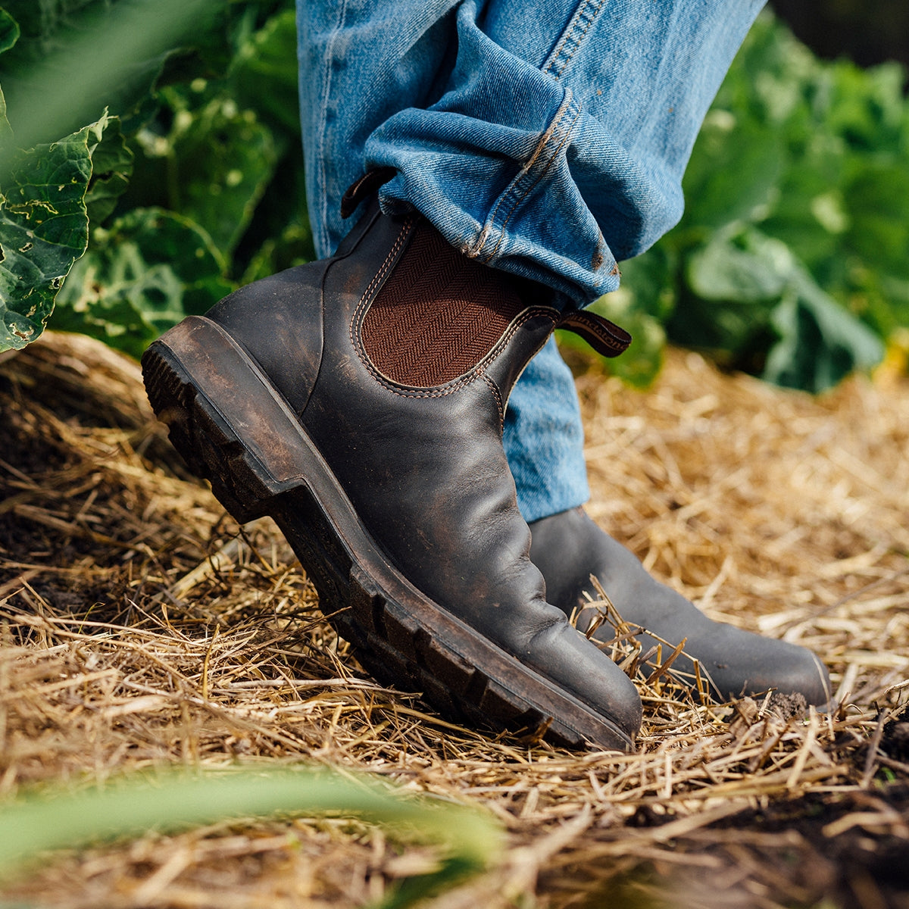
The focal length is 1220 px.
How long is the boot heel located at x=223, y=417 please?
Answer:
91 millimeters.
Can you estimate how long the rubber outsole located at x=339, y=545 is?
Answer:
283 millimeters.
